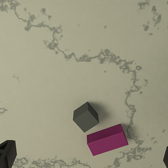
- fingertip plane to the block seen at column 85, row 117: 11.5 cm
